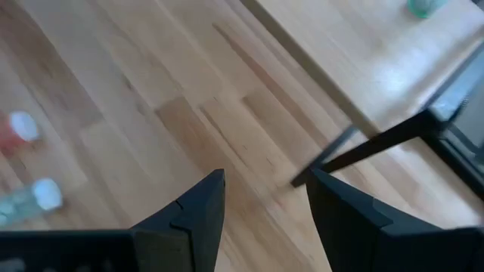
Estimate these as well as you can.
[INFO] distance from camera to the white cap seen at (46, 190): 20.6 centimetres
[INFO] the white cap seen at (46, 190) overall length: 3.0 centimetres
